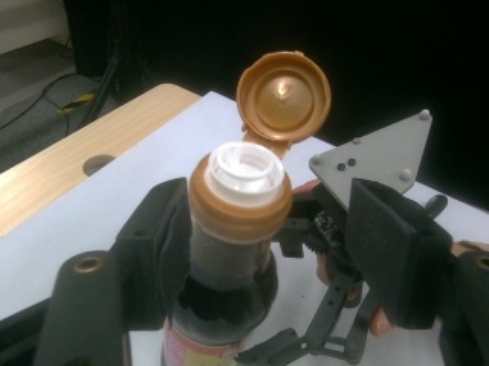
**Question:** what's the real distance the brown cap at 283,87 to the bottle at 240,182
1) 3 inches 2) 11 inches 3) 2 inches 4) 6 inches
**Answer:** 3

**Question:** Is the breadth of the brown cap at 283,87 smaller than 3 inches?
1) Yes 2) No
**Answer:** 1

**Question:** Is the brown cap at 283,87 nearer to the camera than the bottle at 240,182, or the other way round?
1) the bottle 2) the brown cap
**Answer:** 1

